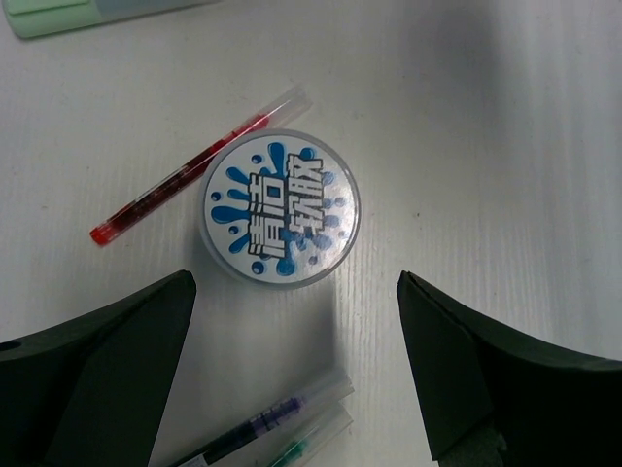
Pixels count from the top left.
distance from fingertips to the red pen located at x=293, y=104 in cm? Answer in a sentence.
The distance separating the red pen from the fingertips is 12.2 centimeters.
